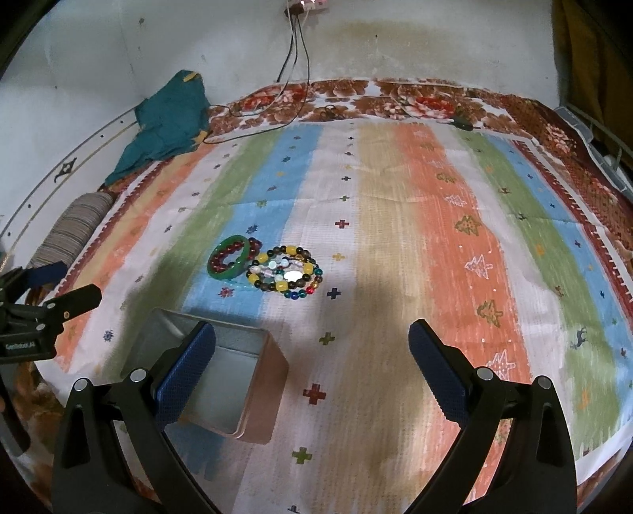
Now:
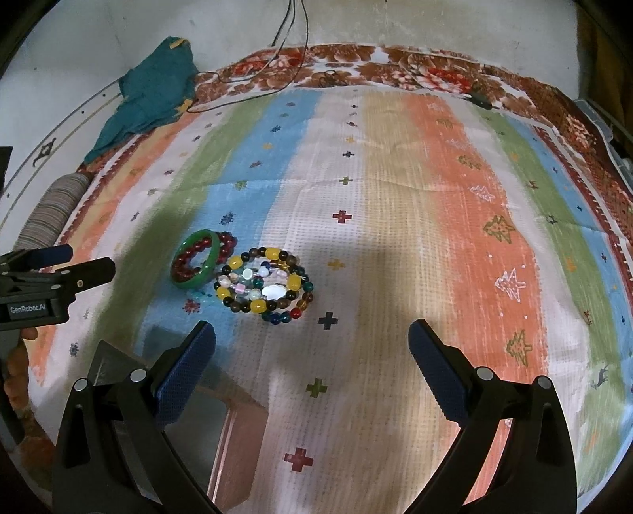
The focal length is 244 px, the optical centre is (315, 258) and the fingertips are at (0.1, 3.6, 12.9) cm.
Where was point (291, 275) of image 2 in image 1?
[306, 264]
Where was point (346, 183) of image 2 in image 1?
[344, 200]
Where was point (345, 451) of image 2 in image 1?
[350, 386]
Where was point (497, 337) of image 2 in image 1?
[468, 304]
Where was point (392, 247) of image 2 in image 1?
[380, 243]
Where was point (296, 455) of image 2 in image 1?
[312, 390]
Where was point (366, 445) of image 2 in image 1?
[367, 382]
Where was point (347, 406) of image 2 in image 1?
[351, 350]
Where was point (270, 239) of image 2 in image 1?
[288, 241]
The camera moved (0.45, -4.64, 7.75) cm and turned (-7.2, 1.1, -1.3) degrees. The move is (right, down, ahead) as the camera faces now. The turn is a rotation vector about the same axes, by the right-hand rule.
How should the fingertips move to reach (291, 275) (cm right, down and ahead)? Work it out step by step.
Match in image 1: (306, 264)
Lens distortion: small
Corrected for the turn = (306, 264) rotated by (7.2, -1.1, 1.3) degrees = (301, 233)
Shift in y = 233 - 275 = -42 px
Pixels from centre = 233 - 258 = -25 px
Depth = (focal length × move down - pixels from centre × move ahead) / shift = (244 × (-4.64) - (-25) × 7.75) / (-42) = (-1132.16 - (-193.75)) / (-42) = -938.41 / (-42) = 22.3 cm
Right of the camera = (x - centre x) × depth / focal length = (291 - 315) × 22.3 / 244 = -2.2 cm
Down from the camera = (y - centre y) × depth / focal length = (275 - 258) × 22.3 / 244 = 1.6 cm
Offset = (right, down, depth) - fingertips = (-2.2, 1.6, 22.3) - (0.1, 3.6, 12.9) = (-2.3, -2.0, 9.4) cm
Would the fingertips close on that exact spot? no
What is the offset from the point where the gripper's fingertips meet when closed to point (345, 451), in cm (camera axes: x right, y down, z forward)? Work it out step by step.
Match in image 1: (350, 386)
Lens distortion: too large to triangulate
Depth by eye ≈ 13.4 cm
Right of the camera ≈ 2.1 cm
Down from the camera ≈ 13.9 cm
Offset = (right, down, depth) - fingertips = (2.1, 13.9, 13.4) - (0.1, 3.6, 12.9) = (2.0, 10.3, 0.5) cm
Would the fingertips close on that exact spot? no
